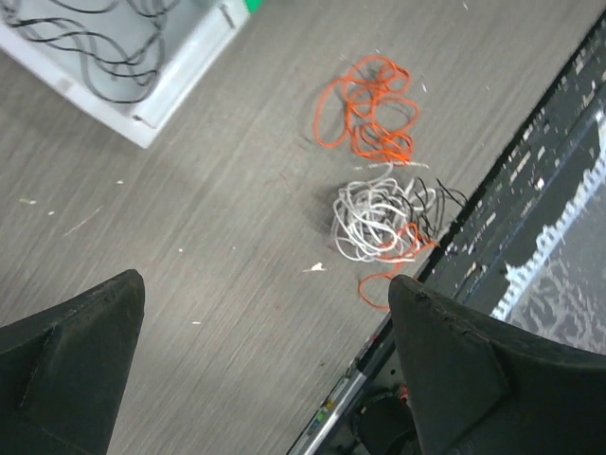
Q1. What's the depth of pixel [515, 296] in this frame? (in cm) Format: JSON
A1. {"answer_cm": 48.6}

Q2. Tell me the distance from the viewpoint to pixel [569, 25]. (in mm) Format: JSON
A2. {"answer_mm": 422}

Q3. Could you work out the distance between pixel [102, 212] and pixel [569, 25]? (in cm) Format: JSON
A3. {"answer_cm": 47.2}

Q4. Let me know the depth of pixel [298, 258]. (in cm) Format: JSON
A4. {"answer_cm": 37.9}

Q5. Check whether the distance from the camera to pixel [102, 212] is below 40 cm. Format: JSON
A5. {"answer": true}

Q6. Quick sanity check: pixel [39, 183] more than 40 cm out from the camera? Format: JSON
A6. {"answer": false}

